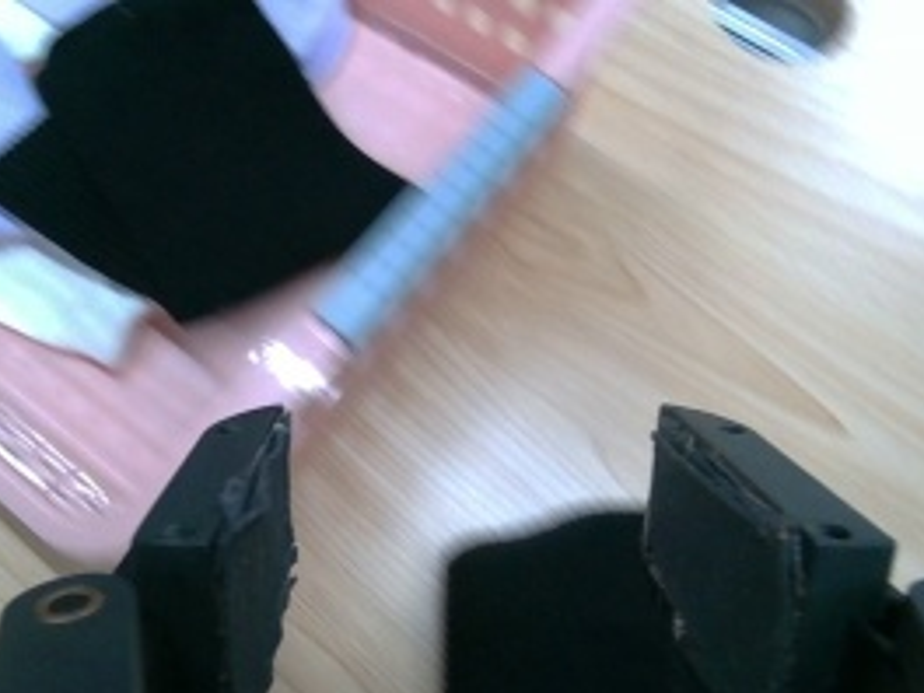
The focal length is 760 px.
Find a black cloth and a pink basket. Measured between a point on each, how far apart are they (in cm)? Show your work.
Black cloth: pixel (187, 176), depth ≈ 24.8 cm
Pink basket: pixel (68, 432), depth ≈ 23.6 cm
Difference across the image ≈ 9.0 cm
Depth difference = 24.8 - 23.6 = 1.2 cm
Total distance = sqrt(difference across the image^2 + depth difference^2) = sqrt(9.0^2 + 1.2^2) = 9.1 cm
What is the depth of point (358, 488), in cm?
22.9
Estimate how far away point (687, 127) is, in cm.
26.5
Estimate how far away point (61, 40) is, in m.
0.270
